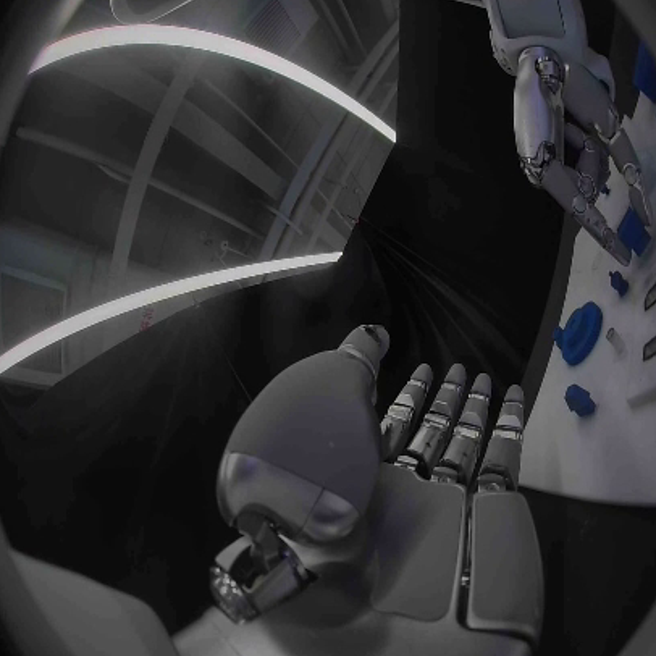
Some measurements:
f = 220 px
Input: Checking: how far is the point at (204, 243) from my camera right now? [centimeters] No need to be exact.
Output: It's about 219cm away.
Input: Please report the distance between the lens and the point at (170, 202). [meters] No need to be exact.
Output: Looks like 1.70m.
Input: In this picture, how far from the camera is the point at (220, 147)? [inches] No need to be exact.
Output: I'd estimate 68in.
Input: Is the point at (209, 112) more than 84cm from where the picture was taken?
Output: Yes
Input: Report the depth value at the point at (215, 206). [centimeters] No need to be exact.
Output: 203cm.
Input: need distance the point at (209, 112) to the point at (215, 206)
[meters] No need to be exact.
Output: It comes to 0.76m.
